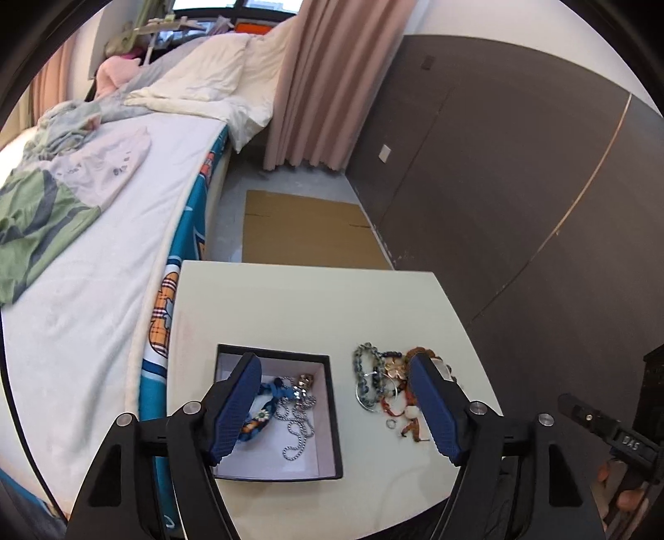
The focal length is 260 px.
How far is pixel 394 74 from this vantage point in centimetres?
113.9

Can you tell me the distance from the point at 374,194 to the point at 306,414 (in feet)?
4.510

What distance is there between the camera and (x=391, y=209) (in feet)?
4.111

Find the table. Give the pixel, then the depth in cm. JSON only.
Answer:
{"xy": [307, 299], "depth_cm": 34.7}

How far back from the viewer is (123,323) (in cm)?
22.2

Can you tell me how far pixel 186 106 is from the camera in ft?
2.386

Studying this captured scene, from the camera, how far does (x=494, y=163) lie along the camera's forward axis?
0.664 metres

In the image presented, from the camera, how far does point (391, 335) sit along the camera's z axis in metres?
0.352

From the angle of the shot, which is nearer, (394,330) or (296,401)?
(296,401)

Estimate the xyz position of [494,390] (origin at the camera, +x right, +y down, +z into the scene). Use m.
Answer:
(0.513, 0.325, 0.649)

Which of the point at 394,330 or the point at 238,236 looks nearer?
the point at 394,330

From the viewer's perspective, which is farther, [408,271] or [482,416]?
[408,271]

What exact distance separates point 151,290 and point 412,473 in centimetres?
38.6

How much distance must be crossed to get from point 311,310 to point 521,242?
663 millimetres

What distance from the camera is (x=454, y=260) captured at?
862 mm

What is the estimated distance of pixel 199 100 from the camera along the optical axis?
0.765 metres

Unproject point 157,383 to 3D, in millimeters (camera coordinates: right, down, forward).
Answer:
(-187, 100, 210)

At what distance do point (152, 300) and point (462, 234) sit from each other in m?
0.919
